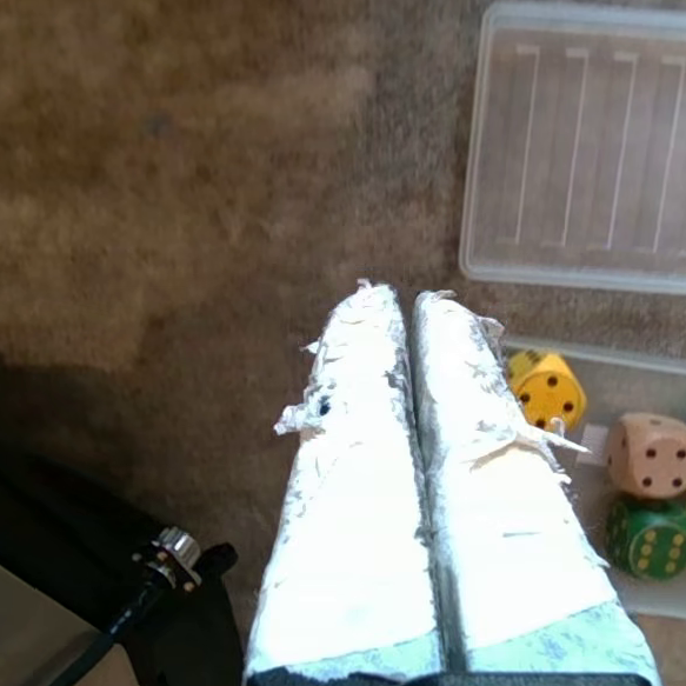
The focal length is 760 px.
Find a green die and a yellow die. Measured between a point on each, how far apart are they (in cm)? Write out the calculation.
Green die: at (650, 538), depth: about 54.5 cm
Yellow die: at (547, 390), depth: about 51.4 cm
Difference across the image: about 13.7 cm
Depth difference = 54.5 - 51.4 = 3.1 cm
Straight-line distance = sqrt(difference across the image^2 + depth difference^2) = sqrt(13.7^2 + 3.1^2) = 14.0 cm
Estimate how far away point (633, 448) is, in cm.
53.2
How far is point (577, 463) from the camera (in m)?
0.58
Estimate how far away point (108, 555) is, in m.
0.41
